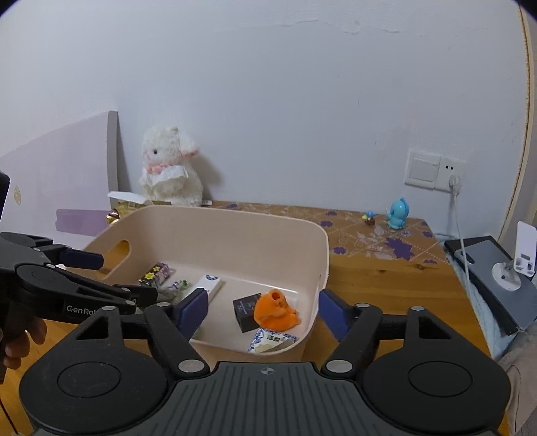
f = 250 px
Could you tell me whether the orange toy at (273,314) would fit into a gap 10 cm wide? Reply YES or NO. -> YES
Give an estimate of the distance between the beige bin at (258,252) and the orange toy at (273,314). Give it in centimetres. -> They're about 9.6 cm apart.
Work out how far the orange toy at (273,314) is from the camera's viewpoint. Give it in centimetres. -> The depth is 28.0 cm.
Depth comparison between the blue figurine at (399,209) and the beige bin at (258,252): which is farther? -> The blue figurine is further.
